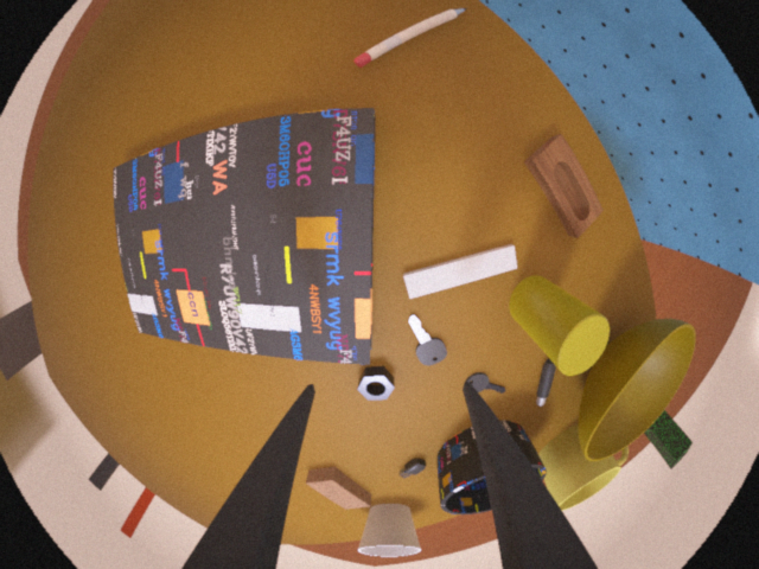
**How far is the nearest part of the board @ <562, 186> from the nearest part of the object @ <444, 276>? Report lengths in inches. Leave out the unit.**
2

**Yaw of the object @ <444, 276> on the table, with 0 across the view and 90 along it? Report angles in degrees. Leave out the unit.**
17

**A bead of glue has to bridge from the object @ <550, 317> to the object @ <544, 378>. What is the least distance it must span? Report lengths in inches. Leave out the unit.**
2

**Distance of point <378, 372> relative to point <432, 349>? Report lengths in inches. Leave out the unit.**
2

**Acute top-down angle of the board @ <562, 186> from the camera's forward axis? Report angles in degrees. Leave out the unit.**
48

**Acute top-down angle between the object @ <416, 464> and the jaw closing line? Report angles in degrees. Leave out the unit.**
55

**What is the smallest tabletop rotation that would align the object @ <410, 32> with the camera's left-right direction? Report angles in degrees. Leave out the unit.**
38

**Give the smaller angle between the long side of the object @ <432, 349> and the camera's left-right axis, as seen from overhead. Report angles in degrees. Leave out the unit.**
62

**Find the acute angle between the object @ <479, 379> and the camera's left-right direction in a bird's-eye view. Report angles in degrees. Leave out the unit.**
14

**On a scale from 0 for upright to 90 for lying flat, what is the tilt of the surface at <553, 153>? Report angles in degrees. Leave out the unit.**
89

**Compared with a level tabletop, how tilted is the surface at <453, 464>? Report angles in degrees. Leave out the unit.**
87

